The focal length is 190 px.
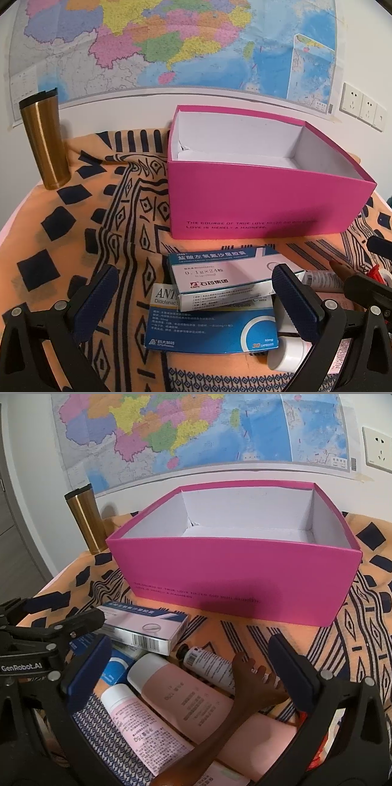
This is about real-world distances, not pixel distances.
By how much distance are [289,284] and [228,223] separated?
0.407 feet

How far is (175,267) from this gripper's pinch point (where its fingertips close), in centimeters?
2.8

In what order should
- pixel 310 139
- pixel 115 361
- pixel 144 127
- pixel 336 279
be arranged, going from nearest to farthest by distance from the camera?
1. pixel 115 361
2. pixel 336 279
3. pixel 310 139
4. pixel 144 127

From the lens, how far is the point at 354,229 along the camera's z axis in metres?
0.240

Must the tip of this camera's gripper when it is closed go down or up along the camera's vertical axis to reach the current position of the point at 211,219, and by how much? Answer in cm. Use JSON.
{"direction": "up", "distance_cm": 2.1}

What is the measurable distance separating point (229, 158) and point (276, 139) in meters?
0.123

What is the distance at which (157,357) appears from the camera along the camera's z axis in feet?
0.361

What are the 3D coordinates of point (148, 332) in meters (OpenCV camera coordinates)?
(-0.036, 0.103, 0.110)

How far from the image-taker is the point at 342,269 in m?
0.151

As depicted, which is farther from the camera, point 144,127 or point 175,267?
point 144,127

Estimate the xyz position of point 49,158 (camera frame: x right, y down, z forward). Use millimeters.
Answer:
(-277, -80, 268)

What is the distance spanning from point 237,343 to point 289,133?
409 mm

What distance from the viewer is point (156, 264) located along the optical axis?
0.584 feet

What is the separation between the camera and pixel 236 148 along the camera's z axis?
0.398 m

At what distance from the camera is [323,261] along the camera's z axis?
19.5 centimetres

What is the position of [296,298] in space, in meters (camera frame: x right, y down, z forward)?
(0.050, 0.050, 0.072)

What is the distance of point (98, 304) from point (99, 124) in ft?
1.411

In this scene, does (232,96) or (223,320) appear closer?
(223,320)

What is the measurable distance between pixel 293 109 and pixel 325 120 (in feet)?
0.368

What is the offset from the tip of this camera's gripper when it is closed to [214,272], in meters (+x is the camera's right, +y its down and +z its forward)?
(0.016, 0.015, 0.014)

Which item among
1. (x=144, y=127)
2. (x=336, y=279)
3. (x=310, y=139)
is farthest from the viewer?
(x=144, y=127)

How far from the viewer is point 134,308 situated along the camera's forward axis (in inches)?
5.77

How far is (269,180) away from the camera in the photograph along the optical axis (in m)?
0.166

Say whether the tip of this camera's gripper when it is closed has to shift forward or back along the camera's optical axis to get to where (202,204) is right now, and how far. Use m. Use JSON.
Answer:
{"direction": "forward", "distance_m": 0.057}

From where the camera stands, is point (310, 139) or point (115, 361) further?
point (310, 139)

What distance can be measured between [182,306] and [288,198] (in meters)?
0.149

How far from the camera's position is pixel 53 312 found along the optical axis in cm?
5.0
